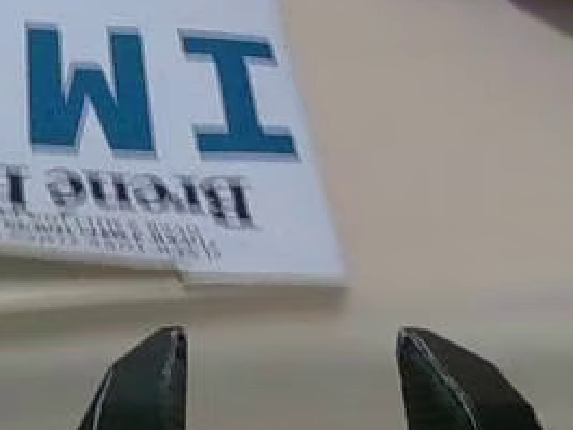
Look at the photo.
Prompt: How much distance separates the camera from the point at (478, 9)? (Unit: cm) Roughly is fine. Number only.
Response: 27

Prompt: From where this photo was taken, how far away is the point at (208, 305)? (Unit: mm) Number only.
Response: 203

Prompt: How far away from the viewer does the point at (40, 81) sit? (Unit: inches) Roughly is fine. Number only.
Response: 8

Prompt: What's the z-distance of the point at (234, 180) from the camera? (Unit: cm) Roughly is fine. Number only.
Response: 21

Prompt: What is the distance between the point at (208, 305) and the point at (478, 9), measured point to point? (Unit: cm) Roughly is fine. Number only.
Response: 13

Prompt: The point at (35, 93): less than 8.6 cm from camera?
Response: No

